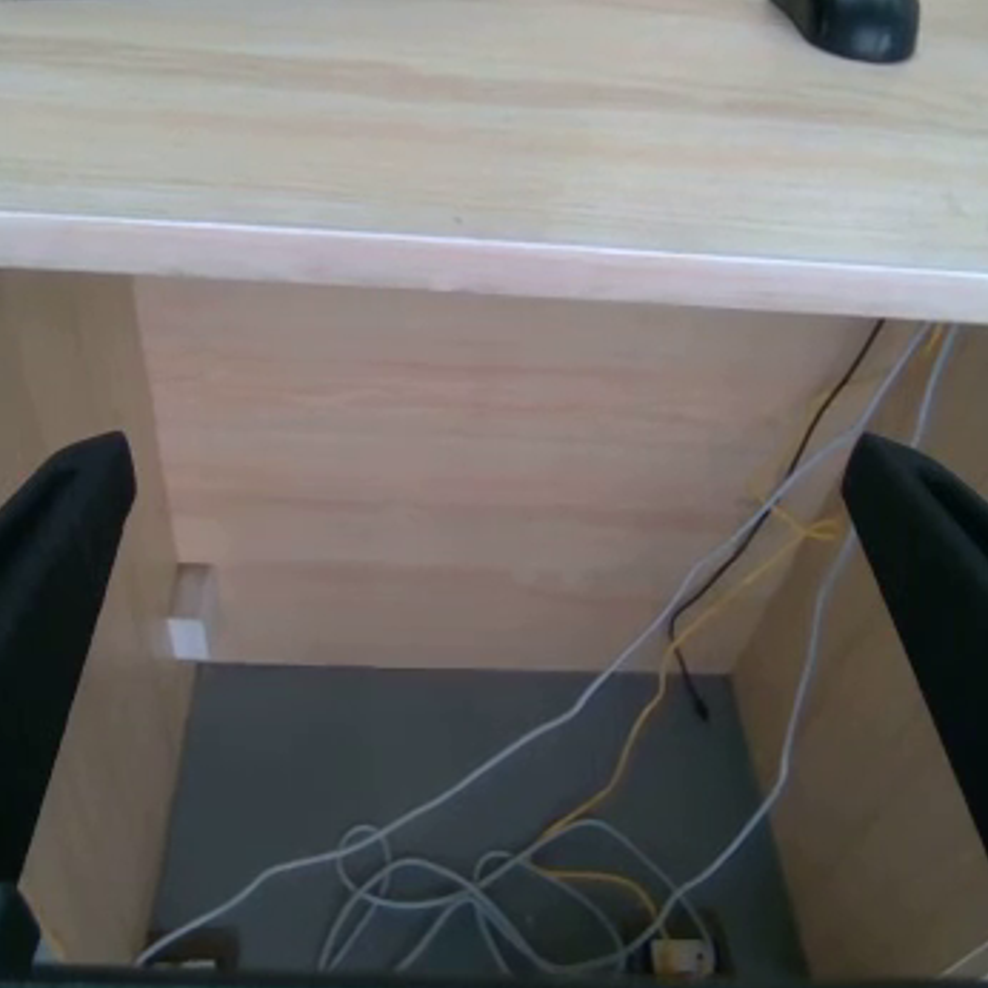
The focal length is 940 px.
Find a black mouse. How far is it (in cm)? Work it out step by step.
Position in the image: (858, 9)
Edge pixels: (789, 15), (918, 15)
Apparent size = 918 - 789 = 129 px
Physical size ≈ 5.4 cm
Depth = focal length × physical size / apparent size = 940 × 5.4 / 129 = 39.3 cm
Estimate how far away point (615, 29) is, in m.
0.395
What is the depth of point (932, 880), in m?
0.851
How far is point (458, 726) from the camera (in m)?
1.190
